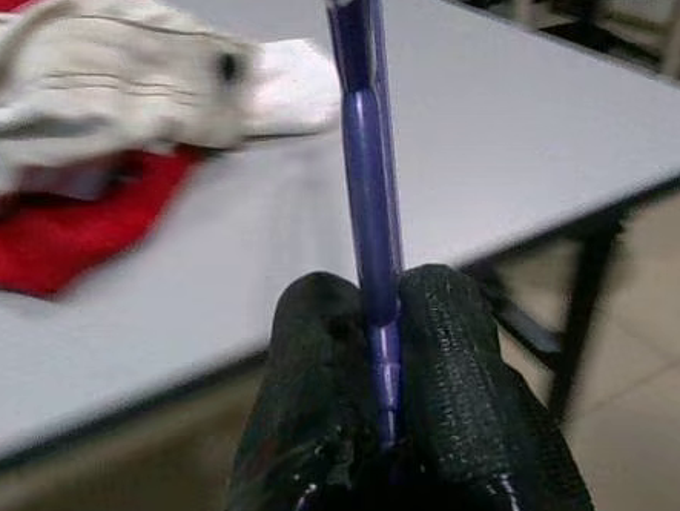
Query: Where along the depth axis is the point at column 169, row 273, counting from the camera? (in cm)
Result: Around 29.4 centimeters.
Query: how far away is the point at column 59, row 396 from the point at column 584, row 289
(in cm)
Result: They're about 40.5 centimeters apart.
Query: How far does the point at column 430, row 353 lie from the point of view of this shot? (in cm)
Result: It's 7.1 centimeters away.
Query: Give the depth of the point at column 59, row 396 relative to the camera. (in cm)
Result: Somewhere near 24.1 centimeters.
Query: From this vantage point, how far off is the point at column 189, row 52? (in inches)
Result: 13.6 inches from the camera.
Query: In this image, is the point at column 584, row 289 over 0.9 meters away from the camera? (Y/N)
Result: N
